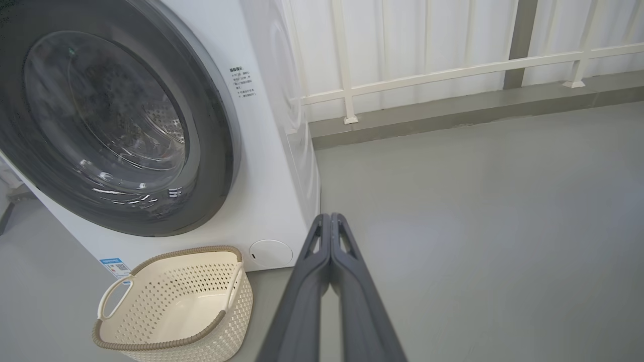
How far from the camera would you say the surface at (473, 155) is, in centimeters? 93.5
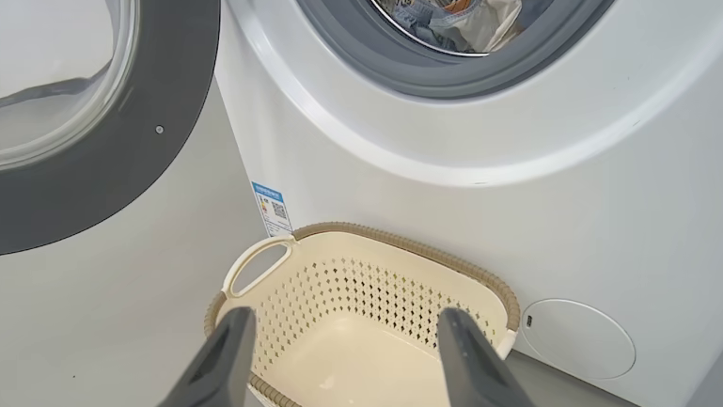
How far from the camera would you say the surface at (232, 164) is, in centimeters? 95.4
